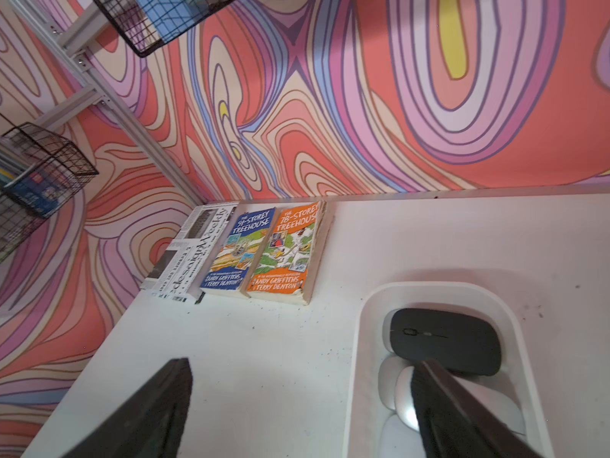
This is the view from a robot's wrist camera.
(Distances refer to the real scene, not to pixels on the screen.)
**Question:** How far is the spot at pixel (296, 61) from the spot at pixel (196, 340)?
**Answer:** Straight line: 513 mm.

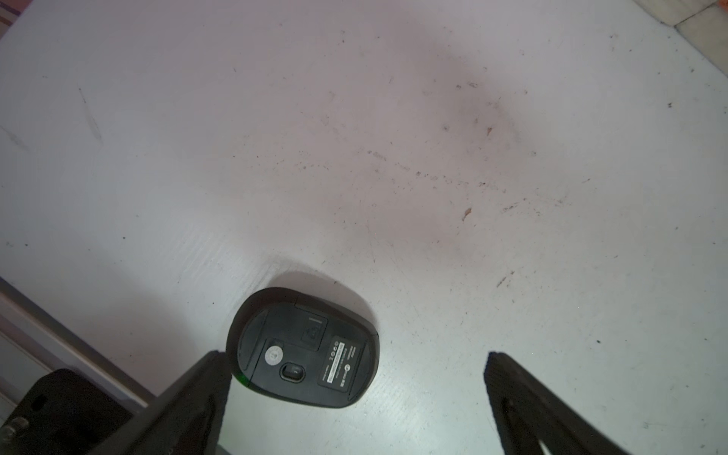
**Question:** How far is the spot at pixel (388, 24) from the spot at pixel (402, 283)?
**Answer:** Straight line: 183 mm.

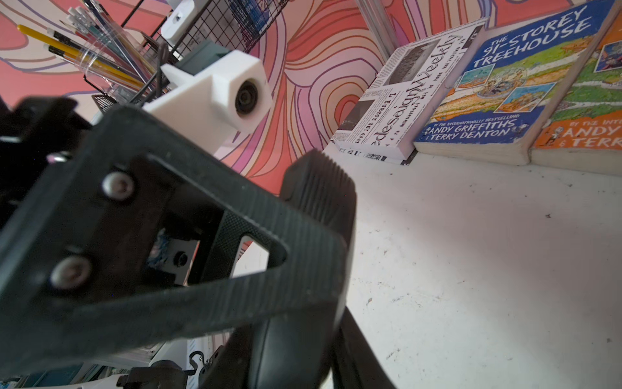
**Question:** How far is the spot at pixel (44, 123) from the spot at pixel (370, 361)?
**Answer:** Straight line: 118 mm.

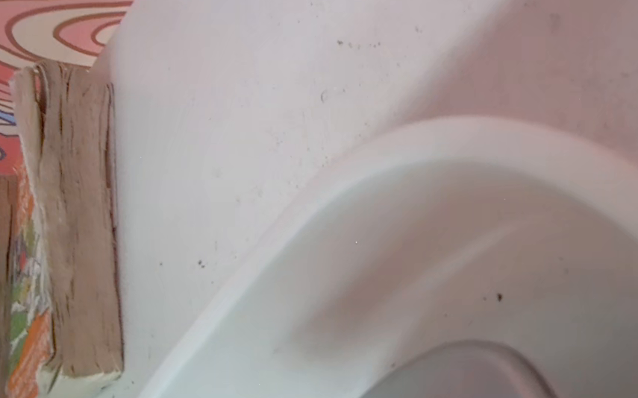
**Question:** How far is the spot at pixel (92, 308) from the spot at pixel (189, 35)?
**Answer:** Straight line: 153 mm.

